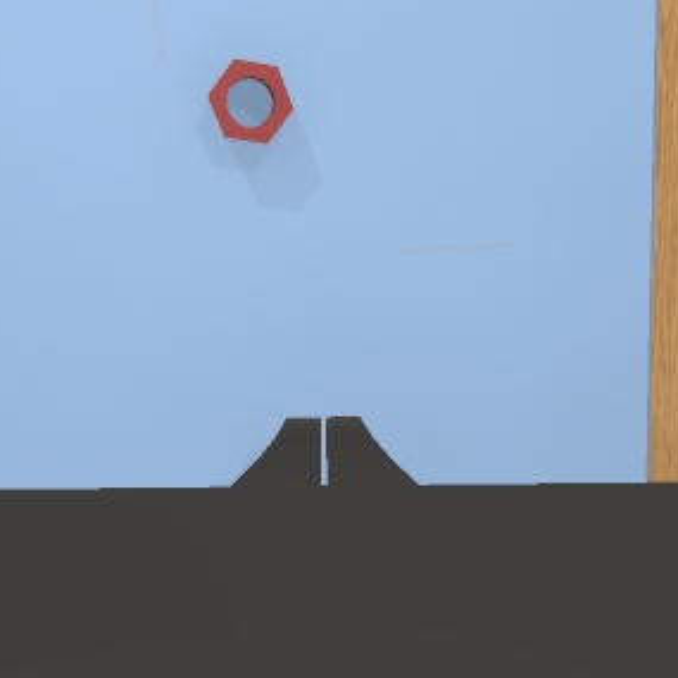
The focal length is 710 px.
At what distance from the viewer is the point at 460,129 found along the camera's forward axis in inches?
5.33

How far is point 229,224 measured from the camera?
0.435ft

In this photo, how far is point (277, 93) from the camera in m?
0.12

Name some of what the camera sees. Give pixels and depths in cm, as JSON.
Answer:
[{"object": "nut", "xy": [277, 101], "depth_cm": 12.2}]

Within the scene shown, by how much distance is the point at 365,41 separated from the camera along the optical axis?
0.13 metres

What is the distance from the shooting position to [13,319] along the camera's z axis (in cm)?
13.0

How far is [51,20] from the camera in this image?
118 millimetres

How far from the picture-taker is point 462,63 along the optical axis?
132mm
